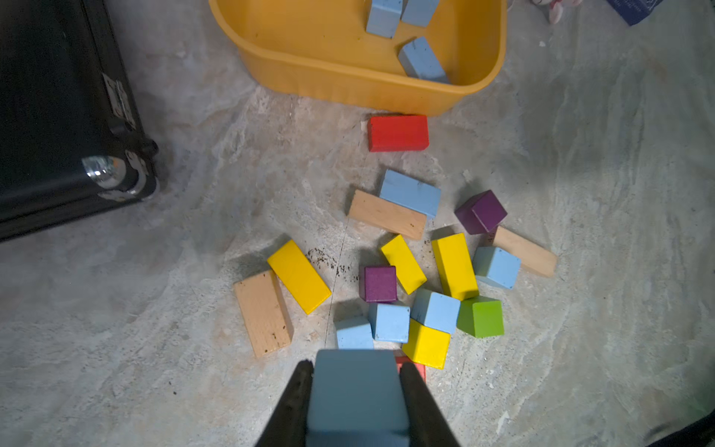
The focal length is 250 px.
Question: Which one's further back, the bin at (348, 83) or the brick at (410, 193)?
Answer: The brick.

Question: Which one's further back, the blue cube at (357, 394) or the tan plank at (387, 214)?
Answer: The tan plank.

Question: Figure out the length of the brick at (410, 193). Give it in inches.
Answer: ~2.4 inches.

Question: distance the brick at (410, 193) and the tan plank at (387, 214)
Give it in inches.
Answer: ~1.2 inches.

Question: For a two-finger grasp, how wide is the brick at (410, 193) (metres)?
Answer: ~0.029 metres.

